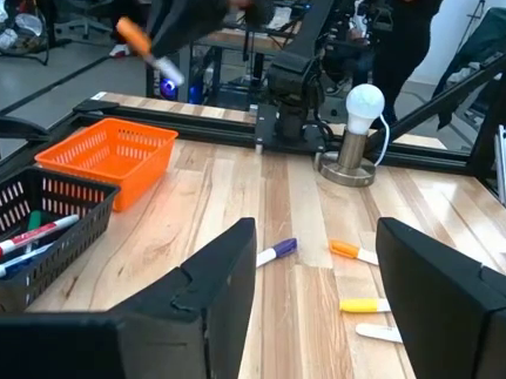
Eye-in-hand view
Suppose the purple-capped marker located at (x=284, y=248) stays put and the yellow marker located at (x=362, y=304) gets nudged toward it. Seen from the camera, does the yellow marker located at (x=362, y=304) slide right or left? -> left
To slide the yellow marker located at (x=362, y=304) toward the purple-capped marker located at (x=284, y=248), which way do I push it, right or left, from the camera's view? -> left
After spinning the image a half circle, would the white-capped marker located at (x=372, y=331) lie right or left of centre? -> left
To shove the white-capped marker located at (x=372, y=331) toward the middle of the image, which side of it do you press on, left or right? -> right
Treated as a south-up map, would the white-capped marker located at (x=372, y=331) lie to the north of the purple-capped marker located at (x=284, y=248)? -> yes
